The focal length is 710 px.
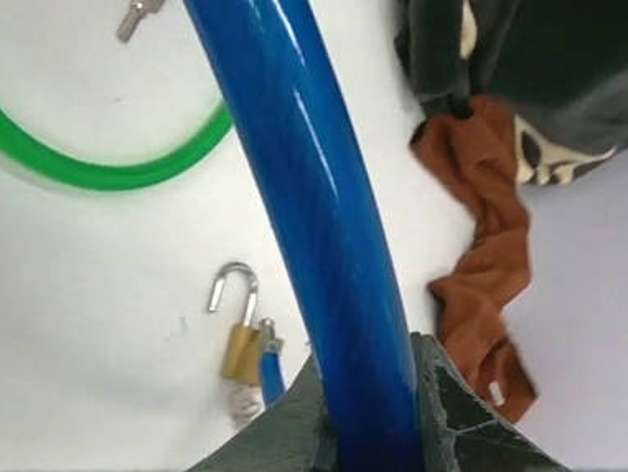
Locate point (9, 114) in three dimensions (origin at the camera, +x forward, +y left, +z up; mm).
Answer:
(316, 127, 50)

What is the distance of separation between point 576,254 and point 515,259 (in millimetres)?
106

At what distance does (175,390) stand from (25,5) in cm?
19.7

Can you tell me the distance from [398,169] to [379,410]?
0.480 meters

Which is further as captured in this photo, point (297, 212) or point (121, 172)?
point (121, 172)

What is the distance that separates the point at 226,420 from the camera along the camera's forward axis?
414 mm

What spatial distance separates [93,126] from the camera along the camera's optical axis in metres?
0.347

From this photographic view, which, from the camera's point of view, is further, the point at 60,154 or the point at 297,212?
the point at 60,154

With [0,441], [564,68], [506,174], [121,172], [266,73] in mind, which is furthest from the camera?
[506,174]

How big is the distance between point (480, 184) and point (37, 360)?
0.411 m

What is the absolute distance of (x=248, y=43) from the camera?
2.90 inches

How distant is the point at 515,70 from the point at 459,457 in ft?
0.228

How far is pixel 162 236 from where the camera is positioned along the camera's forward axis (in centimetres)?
37.9

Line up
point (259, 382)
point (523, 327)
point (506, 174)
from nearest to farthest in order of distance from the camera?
1. point (259, 382)
2. point (506, 174)
3. point (523, 327)

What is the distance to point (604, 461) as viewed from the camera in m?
0.629

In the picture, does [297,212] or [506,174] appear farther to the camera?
[506,174]

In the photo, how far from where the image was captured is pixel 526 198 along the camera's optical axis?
77.1 centimetres

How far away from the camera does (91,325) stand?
13.66 inches

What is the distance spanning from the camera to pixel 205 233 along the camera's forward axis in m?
0.402

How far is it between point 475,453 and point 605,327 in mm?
650

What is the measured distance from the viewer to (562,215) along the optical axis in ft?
2.425

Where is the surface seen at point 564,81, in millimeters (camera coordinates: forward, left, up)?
(116, -42, 26)

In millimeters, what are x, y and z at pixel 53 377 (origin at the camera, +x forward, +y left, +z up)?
(331, 116, -64)
